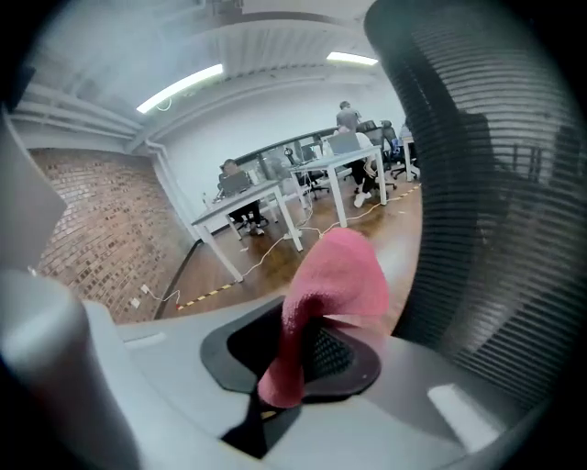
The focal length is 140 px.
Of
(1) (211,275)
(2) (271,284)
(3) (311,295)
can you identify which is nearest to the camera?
(3) (311,295)

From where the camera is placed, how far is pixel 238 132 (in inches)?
99.14

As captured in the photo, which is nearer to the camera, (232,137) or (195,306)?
(195,306)

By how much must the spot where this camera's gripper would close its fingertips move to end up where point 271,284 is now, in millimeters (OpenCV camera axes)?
(-201, 428, 1087)

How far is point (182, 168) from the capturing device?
2.372 m

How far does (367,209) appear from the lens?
166.2 centimetres

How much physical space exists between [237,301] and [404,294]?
4.285ft

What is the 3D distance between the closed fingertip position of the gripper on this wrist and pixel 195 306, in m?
1.698

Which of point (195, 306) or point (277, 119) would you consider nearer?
point (195, 306)

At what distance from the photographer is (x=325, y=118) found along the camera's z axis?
2899mm

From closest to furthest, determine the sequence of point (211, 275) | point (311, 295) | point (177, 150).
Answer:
point (311, 295) → point (211, 275) → point (177, 150)

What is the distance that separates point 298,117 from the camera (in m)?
2.730

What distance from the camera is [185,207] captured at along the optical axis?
2.618m

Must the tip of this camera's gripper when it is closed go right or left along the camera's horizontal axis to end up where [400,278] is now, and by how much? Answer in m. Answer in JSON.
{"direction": "right", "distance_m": 0.725}

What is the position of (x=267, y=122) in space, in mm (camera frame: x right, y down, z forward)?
(-598, -2427, 2608)

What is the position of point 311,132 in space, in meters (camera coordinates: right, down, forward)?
(0.425, -2.416, 2.973)

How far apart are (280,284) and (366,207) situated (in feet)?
4.809

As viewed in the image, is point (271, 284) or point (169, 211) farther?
point (169, 211)

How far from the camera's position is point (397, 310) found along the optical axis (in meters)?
0.621

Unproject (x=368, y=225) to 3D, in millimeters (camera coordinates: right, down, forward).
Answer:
(806, -60, 1398)

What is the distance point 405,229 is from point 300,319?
4.861 ft

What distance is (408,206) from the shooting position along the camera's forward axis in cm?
140.3

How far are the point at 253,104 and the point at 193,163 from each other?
1.858m

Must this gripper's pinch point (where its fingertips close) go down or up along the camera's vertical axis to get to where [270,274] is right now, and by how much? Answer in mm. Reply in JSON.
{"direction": "down", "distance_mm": 378}

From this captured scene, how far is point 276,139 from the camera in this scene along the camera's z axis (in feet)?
9.267

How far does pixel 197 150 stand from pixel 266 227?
2.297 meters

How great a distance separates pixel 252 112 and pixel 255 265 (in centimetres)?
316.0
